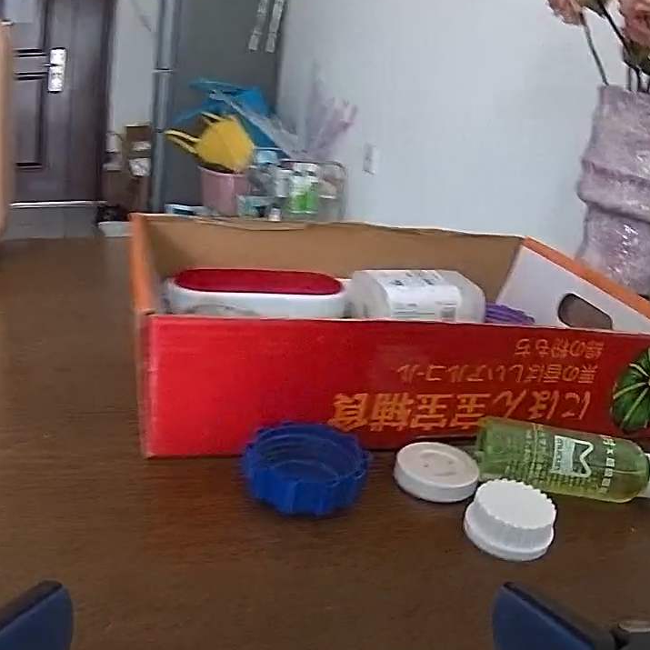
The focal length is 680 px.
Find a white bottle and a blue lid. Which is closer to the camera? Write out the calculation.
White bottle: at (417, 294), depth ≈ 45.3 cm
Blue lid: at (305, 466), depth ≈ 29.8 cm
Comparison: 29.8 < 45.3
Closer to the camera: blue lid
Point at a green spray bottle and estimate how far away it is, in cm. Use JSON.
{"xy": [576, 460], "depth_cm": 30.0}
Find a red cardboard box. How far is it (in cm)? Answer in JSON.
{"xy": [417, 392], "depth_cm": 32.4}
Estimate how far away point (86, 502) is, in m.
0.28
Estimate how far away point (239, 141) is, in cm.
252.5
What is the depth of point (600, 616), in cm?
23.9
